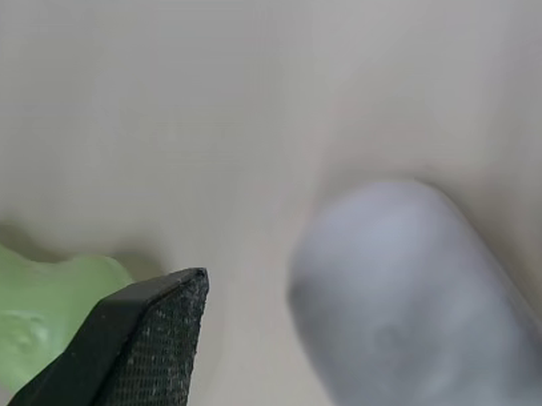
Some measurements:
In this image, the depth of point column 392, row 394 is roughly 10.2 cm.
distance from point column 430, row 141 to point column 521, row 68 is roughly 2.7 cm
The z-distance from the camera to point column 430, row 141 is 12.5 cm.
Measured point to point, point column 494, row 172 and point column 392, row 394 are 5.5 cm apart.
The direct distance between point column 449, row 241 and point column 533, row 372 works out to 3.1 cm.
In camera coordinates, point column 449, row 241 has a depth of 10.9 cm.
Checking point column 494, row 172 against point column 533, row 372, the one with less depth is point column 533, row 372.
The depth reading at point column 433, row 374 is 9.8 cm.
